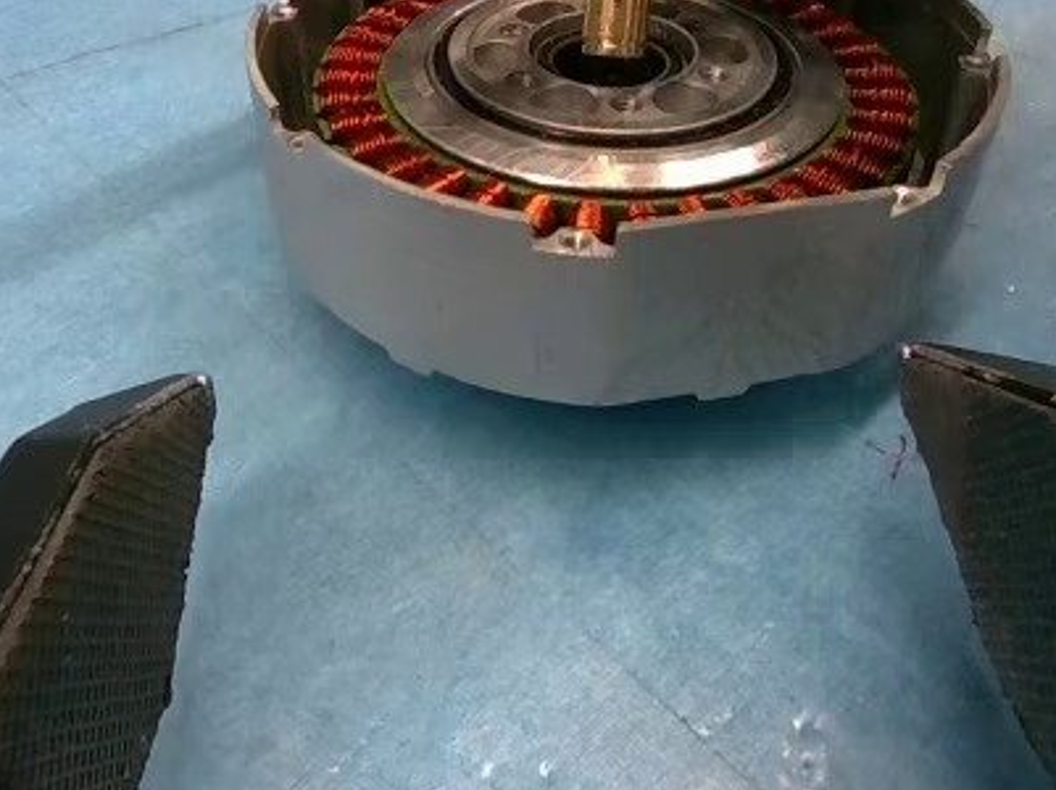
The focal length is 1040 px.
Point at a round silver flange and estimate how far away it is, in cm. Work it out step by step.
Position in the image: (728, 101)
Edge pixels: (382, 77), (845, 98)
Span in pixels = sqrt((845 - 382)**2 + (98 - 77)**2) = 463 px
Real span ~ 5.5 cm
Distance = focal length * real span / span in pixels = 1040 * 5.5 / 463 = 12.4 cm
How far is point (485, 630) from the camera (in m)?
0.108
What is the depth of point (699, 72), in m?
0.124
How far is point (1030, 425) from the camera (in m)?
0.080
